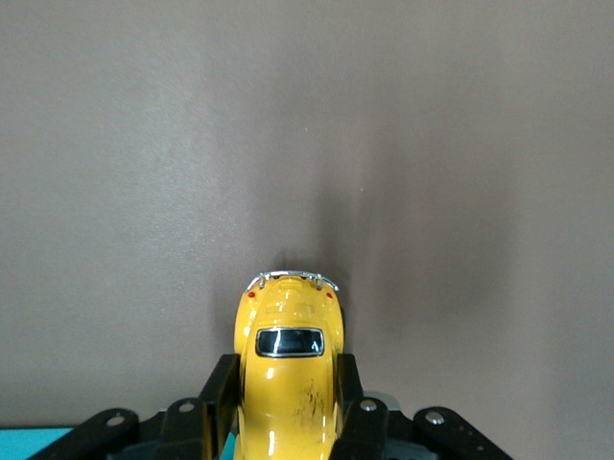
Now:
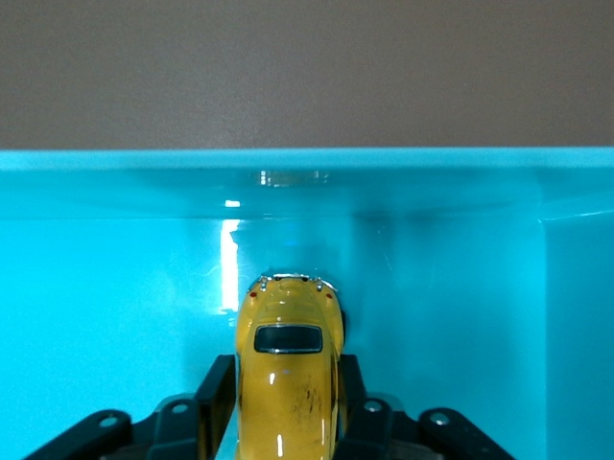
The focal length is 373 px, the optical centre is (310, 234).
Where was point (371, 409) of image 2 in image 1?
on the gripper
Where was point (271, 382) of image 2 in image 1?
moved
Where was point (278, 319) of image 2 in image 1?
moved
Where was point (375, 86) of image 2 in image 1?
[71, 317]
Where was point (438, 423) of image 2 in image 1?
on the gripper
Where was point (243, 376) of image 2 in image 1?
moved
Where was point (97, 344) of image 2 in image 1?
out of view
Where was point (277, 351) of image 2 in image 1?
moved
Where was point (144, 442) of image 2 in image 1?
on the gripper
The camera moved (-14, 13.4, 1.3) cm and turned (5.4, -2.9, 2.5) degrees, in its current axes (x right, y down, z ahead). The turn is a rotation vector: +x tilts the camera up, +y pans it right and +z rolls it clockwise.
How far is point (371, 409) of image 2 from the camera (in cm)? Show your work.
Match in image 1: it moves with the camera, so can't triangulate
Depth ≈ 11.3 cm
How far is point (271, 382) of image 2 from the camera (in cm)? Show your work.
Match in image 1: it moved, so can't triangulate
Depth ≈ 13.6 cm
